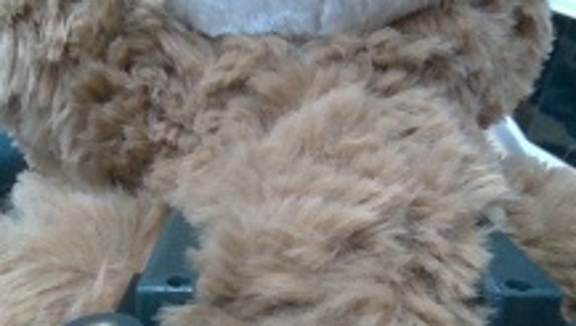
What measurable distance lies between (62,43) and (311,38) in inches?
1.96

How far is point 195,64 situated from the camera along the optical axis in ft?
0.39

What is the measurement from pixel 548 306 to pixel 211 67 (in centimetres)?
7.6

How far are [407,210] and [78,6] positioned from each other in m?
0.07

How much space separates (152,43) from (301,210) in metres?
0.05

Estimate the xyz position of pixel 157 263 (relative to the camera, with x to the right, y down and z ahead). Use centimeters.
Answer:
(-1.9, 1.5, 8.4)

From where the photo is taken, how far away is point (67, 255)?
0.10 m

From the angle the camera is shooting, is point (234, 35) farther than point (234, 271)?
Yes

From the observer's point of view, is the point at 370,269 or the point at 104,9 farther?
the point at 104,9

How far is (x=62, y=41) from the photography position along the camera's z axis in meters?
0.11

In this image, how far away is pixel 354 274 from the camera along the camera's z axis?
0.264ft

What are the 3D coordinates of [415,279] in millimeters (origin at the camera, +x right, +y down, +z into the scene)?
(18, 17, 81)

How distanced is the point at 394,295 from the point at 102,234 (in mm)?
59

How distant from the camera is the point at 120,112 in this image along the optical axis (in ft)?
0.39

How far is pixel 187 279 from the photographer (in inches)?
3.19

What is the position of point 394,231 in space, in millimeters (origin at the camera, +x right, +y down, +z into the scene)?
(16, 10, 85)

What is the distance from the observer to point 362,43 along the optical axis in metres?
0.12

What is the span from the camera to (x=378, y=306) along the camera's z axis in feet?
0.25

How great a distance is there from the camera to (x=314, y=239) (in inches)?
3.27
